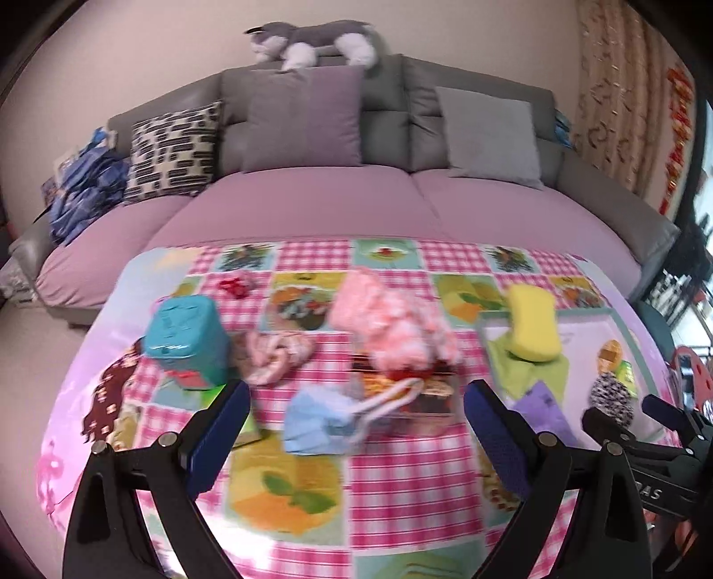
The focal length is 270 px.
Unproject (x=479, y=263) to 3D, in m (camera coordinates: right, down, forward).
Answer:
(0.221, -0.076, 0.447)

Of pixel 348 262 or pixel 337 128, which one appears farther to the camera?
pixel 337 128

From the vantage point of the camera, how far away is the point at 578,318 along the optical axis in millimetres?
326

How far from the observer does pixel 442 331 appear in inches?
8.73

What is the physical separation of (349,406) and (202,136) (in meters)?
1.059

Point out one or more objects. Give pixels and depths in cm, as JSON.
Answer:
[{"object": "teal box", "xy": [187, 343], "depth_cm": 21.9}, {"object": "pink patterned scrunchie", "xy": [276, 356], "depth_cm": 28.5}, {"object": "light blue face mask", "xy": [321, 421], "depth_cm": 19.2}, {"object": "pink fluffy cloth", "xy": [391, 321], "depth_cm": 19.1}]

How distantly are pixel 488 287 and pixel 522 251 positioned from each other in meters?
0.171

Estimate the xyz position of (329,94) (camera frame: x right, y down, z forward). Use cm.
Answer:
(-8.2, -68.0, 68.0)

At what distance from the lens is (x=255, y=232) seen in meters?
0.538

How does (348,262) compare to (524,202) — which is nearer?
(348,262)

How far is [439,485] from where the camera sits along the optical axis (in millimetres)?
208

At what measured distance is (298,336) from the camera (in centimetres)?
31.0

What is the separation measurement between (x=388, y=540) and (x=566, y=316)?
381 mm

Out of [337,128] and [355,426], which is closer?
[355,426]

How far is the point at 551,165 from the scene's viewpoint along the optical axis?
880mm

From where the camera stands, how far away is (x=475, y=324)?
0.348 metres

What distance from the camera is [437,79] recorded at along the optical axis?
0.796m

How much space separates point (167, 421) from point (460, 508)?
32.1cm
